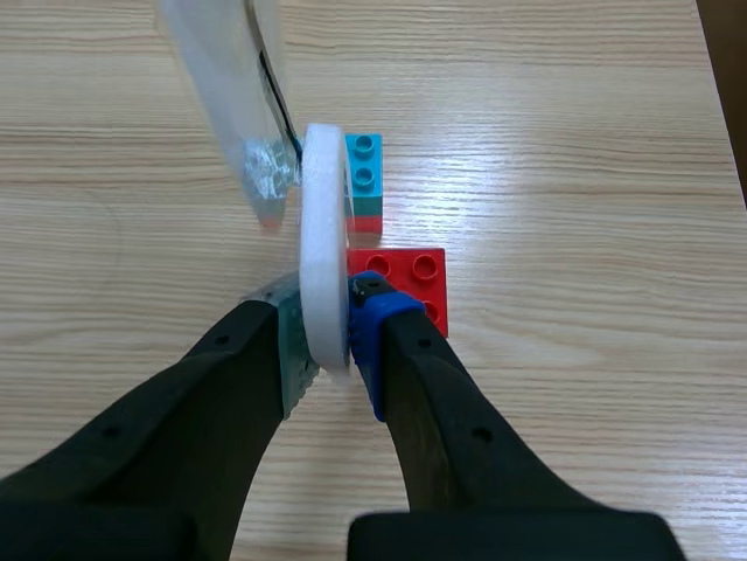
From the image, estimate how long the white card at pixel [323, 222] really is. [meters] Roughly 0.055 meters
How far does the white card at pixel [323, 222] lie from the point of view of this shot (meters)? Roughly 0.095 meters
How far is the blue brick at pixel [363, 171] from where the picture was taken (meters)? Roughly 0.203 meters
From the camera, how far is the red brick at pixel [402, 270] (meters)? Roughly 0.162 meters
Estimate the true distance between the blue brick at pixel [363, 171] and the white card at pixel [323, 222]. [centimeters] Roughly 11.5 centimeters
